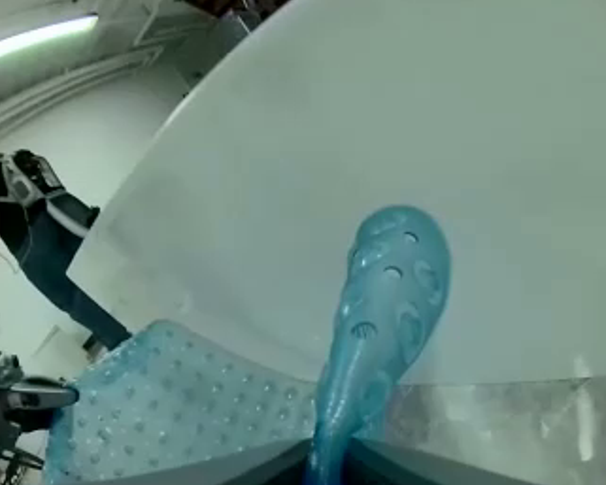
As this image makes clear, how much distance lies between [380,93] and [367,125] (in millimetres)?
30

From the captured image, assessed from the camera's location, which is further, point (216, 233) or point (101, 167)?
point (101, 167)

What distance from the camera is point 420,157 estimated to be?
9.69 inches

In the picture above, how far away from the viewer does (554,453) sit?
0.756 feet

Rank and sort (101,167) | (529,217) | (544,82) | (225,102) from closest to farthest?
(544,82) < (529,217) < (225,102) < (101,167)

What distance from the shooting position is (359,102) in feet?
0.78

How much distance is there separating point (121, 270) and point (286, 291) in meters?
0.44

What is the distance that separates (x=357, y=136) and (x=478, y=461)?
17.94 inches

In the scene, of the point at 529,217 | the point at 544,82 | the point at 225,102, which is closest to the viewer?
the point at 544,82

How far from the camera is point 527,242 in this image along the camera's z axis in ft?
0.80

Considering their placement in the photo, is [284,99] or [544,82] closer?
[544,82]

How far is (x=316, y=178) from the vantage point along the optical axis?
300 mm

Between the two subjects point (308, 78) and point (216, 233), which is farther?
point (216, 233)

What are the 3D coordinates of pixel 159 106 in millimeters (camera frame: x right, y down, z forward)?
(-2254, -2195, 4291)

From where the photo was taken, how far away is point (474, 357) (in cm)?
36.1

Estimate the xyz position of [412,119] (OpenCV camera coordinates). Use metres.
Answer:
(0.090, -0.107, 0.230)

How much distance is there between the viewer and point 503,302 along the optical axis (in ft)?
0.96

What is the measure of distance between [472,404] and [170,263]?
1.905 feet

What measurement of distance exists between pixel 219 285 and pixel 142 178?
214 mm

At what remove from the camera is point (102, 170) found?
11.313ft

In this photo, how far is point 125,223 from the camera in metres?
0.48

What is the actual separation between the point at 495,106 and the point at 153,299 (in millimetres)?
737

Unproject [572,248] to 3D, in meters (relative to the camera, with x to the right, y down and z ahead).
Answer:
(0.273, -0.008, 0.222)
